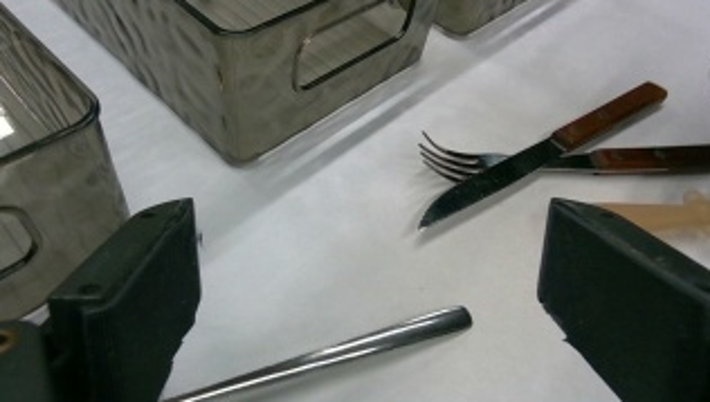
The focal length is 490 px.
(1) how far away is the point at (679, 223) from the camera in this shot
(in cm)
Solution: 24.1 cm
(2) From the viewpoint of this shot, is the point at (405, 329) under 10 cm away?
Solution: no
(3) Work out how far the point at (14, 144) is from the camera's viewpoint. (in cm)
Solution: 22.2 cm
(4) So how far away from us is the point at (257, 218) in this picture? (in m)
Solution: 0.221 m
